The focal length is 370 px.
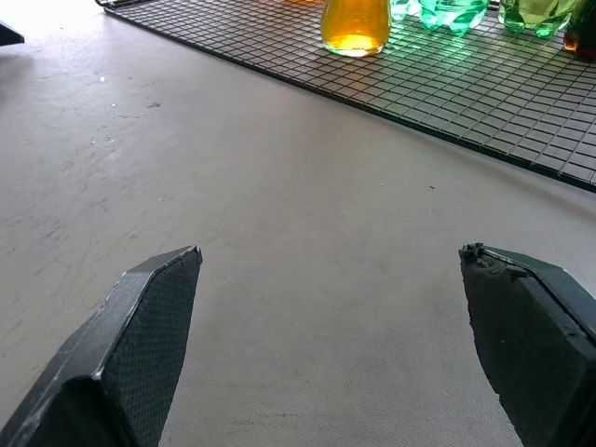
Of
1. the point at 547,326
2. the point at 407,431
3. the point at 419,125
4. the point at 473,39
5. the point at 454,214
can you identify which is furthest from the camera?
the point at 473,39

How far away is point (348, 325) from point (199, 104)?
173 mm

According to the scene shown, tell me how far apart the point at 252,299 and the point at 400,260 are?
5.8 centimetres

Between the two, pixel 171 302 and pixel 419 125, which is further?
pixel 419 125

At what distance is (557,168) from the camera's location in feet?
0.591

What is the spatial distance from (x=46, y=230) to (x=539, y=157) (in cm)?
23.6

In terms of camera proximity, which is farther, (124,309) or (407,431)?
(407,431)

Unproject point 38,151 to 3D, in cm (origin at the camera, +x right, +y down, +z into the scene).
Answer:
(-14.0, -3.9, 20.2)

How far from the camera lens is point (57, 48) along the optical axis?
316 millimetres

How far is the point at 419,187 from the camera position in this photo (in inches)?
6.87

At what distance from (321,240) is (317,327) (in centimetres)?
3.9

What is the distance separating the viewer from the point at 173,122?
218 mm

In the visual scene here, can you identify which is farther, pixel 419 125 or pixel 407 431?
pixel 419 125

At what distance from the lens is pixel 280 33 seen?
0.325m

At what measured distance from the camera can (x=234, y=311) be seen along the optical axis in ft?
0.415

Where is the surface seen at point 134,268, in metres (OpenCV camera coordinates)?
(-0.034, 0.010, 0.080)

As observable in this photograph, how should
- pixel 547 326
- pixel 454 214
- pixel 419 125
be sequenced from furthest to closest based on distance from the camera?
pixel 419 125, pixel 454 214, pixel 547 326

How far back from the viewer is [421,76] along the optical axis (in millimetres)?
262

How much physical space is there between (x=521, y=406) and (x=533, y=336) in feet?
0.049

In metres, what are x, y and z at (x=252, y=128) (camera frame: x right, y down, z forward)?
(-0.023, -0.054, 0.214)

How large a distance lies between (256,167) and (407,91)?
125 millimetres

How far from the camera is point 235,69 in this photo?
10.93 inches

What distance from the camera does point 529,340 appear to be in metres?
0.070
